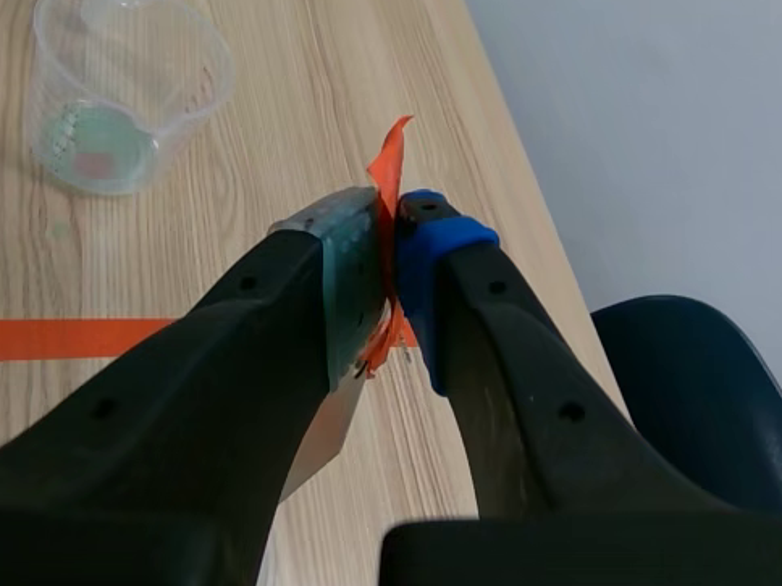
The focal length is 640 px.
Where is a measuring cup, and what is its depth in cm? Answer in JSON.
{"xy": [131, 66], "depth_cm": 37.4}
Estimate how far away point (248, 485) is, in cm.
8.1
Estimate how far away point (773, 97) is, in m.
0.907
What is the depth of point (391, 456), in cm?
36.0
